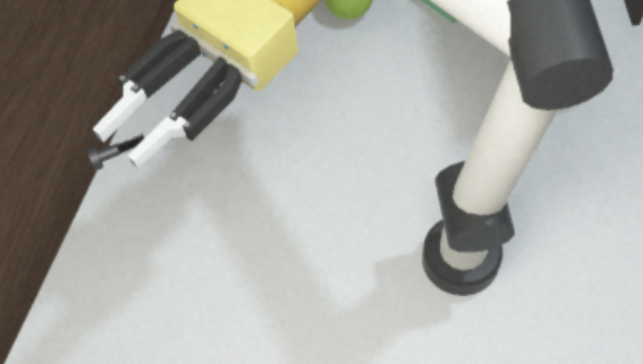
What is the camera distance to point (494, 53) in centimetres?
114.9

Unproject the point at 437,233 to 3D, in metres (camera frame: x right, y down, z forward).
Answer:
(0.126, 0.056, 1.001)

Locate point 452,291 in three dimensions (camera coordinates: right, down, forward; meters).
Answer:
(0.140, 0.119, 0.994)

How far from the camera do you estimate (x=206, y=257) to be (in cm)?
103.6

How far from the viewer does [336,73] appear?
114.4 cm

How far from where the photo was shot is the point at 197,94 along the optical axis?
2.378 feet

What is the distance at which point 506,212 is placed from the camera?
34.34 inches

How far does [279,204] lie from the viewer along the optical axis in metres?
1.063

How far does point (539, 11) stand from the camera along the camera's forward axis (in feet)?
2.141

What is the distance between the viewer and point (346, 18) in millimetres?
1159

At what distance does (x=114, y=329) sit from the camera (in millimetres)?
999
